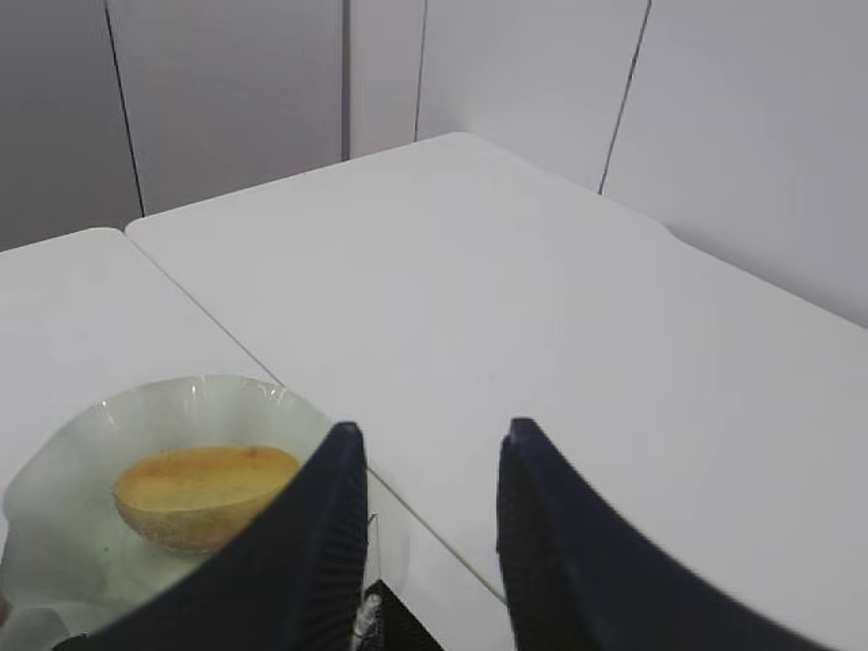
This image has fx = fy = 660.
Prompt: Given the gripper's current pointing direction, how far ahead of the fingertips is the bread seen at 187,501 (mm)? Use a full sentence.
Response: The forward distance from the fingertips along the tool axis to the bread seen at 187,501 is 245 millimetres.

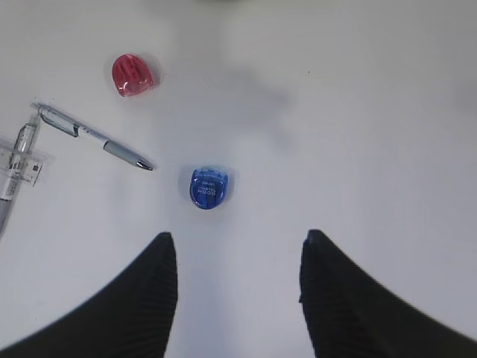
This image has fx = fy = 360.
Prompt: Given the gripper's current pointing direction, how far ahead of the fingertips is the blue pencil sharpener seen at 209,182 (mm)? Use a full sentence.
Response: The forward distance from the fingertips along the tool axis to the blue pencil sharpener seen at 209,182 is 232 millimetres.

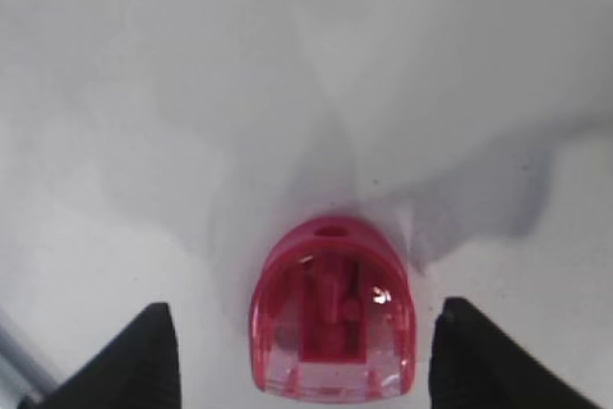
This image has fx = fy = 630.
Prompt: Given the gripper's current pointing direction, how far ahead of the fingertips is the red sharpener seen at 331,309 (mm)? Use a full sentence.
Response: The forward distance from the fingertips along the tool axis to the red sharpener seen at 331,309 is 12 millimetres.

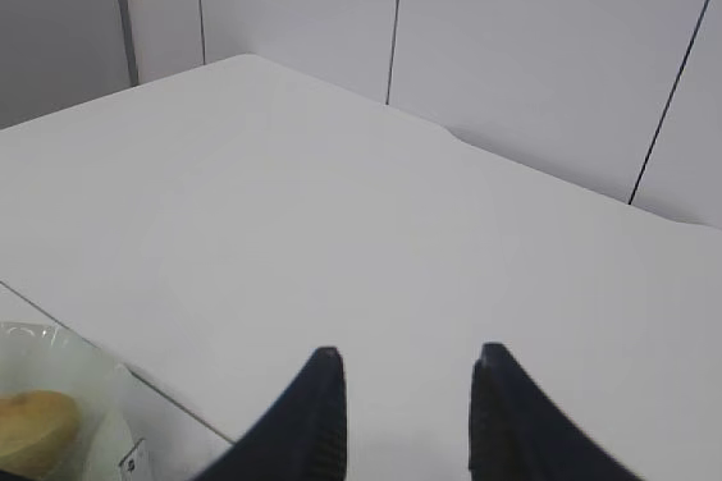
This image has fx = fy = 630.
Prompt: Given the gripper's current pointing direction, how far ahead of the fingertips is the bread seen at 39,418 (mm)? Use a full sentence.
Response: The forward distance from the fingertips along the tool axis to the bread seen at 39,418 is 223 millimetres.

